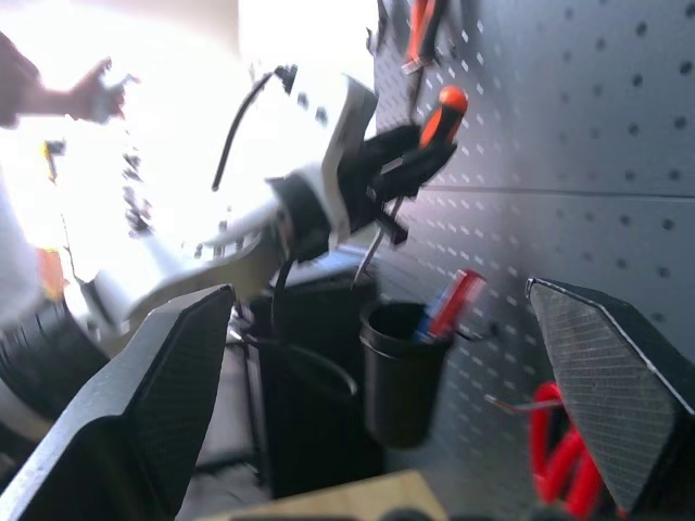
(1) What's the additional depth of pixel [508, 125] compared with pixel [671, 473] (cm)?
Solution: 25.6
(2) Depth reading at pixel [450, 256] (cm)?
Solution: 43.5
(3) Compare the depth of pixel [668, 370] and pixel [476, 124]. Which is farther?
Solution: pixel [476, 124]
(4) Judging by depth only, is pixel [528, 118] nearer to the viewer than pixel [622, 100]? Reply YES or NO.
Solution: NO.
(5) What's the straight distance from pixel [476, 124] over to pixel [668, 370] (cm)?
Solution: 33.2
